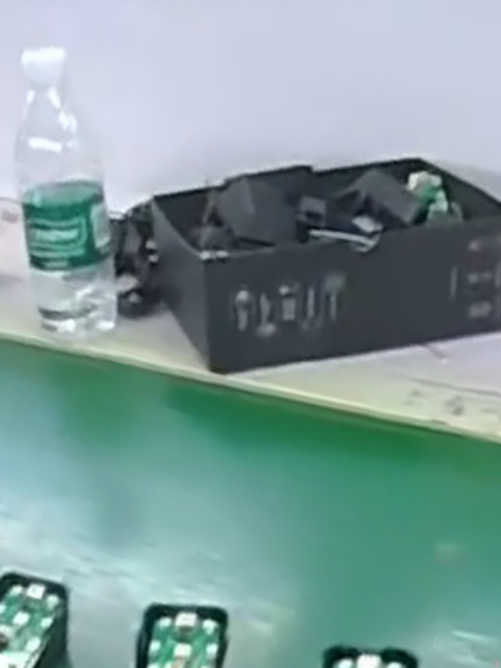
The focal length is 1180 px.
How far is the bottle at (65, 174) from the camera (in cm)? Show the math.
Opposite edges: (41, 47), (79, 335)
True size ≈ 23.0 cm
Size in pixels = √((79 − 41)² + (335 − 47)²) = 290 px
Distance from the camera = focal length × true size ÷ size in pixels = 1180 × 23.0 ÷ 290 = 93.6 cm
